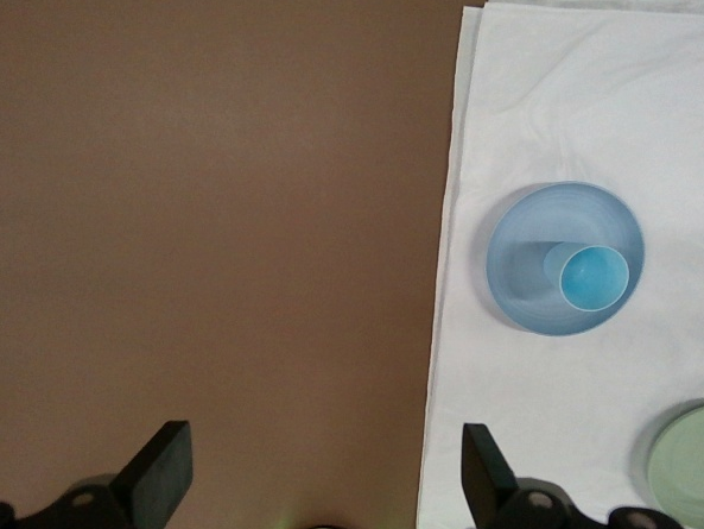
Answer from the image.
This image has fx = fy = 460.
Say the depth of the cup @ (592, 277). (in millimetres) A rough figure will do. Answer in JSON. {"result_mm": 566}
How far into the scene is the spot at (290, 120), counting from the camera in millimetres? A rough figure will do. Answer in JSON. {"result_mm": 593}
Please tell me the depth of the plate @ (524, 253) as seen from the camera. (in millimetres) A rough figure will do. Answer in JSON. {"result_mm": 597}
For this image, determine the depth of the spot at (238, 158). (in millimetres) A rough figure will do. Answer in JSON. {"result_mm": 606}
From the viewpoint of this shot, is the spot at (664, 354) under 900 mm away? Answer in JSON. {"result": true}
